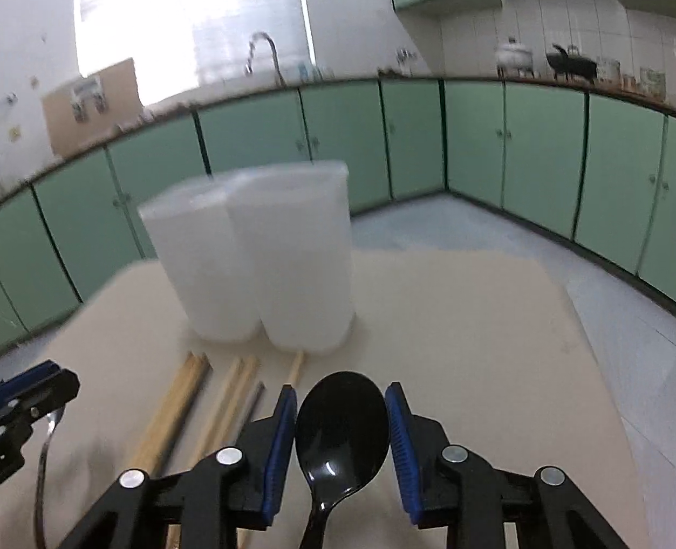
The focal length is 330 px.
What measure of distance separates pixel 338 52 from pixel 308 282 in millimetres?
2263

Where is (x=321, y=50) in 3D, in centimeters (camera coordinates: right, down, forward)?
(-11.2, -149.8, 183.7)

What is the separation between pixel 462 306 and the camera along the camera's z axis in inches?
10.62

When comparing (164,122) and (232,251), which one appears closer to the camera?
(232,251)

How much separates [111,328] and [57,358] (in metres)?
0.09

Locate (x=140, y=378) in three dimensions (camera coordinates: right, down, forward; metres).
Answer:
(-0.172, 0.085, 0.239)

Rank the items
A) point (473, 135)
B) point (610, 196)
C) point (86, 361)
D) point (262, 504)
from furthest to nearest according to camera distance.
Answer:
1. point (473, 135)
2. point (610, 196)
3. point (86, 361)
4. point (262, 504)

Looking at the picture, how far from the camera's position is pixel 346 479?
0.294 feet

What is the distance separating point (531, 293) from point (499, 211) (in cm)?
162.5

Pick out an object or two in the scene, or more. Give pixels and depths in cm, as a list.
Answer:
- black plastic spoon (341, 432): 9.9 cm
- white translucent two-compartment holder (254, 259): 20.2 cm

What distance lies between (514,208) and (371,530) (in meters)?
1.77

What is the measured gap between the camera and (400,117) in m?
1.70

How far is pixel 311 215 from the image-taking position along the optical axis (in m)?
0.18

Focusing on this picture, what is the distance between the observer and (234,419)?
19.7 centimetres

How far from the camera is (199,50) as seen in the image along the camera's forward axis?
1.54 meters

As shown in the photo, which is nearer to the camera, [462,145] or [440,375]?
[440,375]

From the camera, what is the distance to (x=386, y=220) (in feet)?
5.78

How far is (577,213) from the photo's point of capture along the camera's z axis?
1.20 meters
